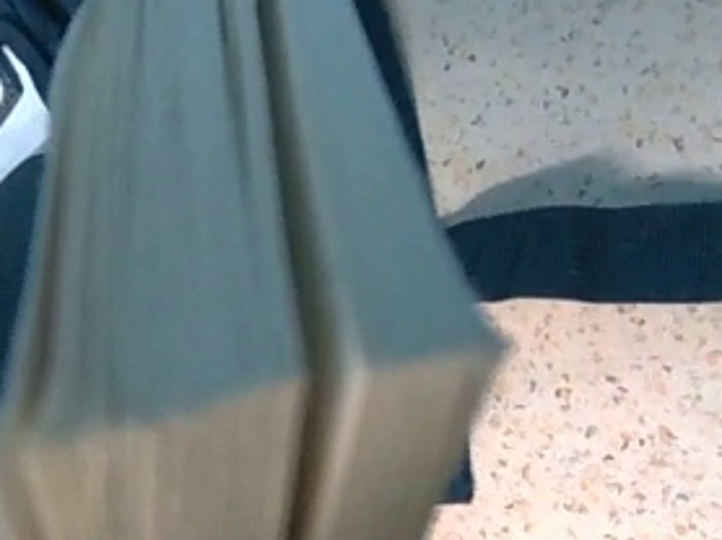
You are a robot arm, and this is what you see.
* **lens-to-surface at (671, 525) distance:** 10.3 inches
* **farther from viewpoint the surface at (702, 292) vs the surface at (416, 29):** The surface at (416, 29)
* **the surface at (705, 73) depth from viewpoint:** 10.4 inches
* **farther of the surface at (336, 398) and the surface at (598, 50):** The surface at (598, 50)
* **the surface at (531, 398) distance from viewpoint:** 11.4 inches
* **true distance the surface at (598, 50) to the surface at (702, 292):** 2.7 inches
